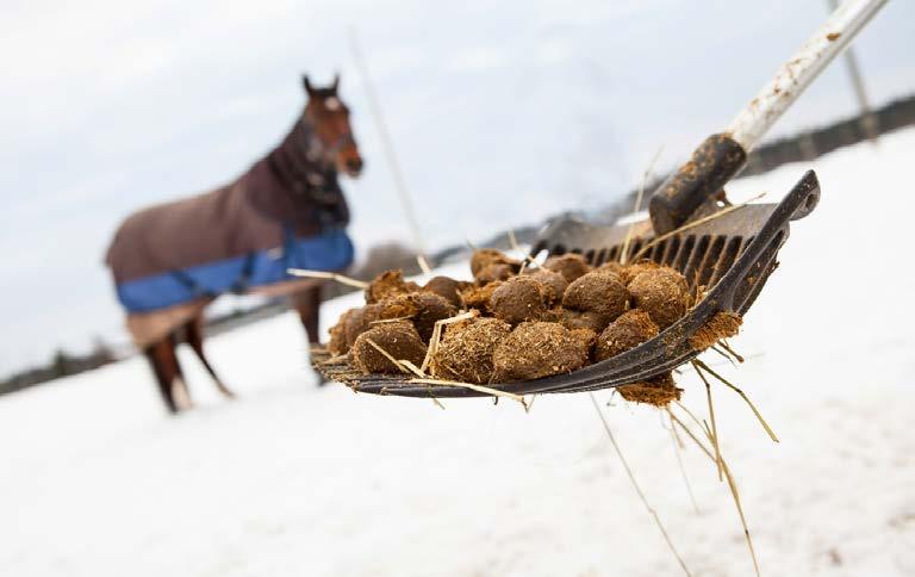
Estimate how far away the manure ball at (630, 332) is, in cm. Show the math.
Endpoints: (594, 355), (656, 324)
Actual size ≈ 4.6 cm
Size in pixels = √((656 - 594)² + (355 - 324)²) = 69 px
Focal length ≈ 1300 px
Depth = focal length · actual size / size in pixels = 1300 · 4.6 / 69 = 86.7 cm
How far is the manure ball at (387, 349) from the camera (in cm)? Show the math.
Endpoints: (351, 348), (426, 347)
Actual size ≈ 5.3 cm
Size in pixels = √((426 - 351)² + (348 - 347)²) = 75 px
Depth = focal length · actual size / size in pixels = 1300 · 5.3 / 75 = 91.9 cm
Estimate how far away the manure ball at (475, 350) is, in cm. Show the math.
Endpoints: (483, 317), (458, 382)
Actual size ≈ 4.6 cm
Size in pixels = √((483 - 458)² + (382 - 317)²) = 70 px
Depth = focal length · actual size / size in pixels = 1300 · 4.6 / 70 = 85.4 cm
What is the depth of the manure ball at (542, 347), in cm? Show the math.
Endpoints: (494, 351), (588, 350)
Actual size ≈ 6.1 cm
Size in pixels = √((588 - 494)² + (351 - 350)²) = 94 px
Depth = focal length · actual size / size in pixels = 1300 · 6.1 / 94 = 84.4 cm
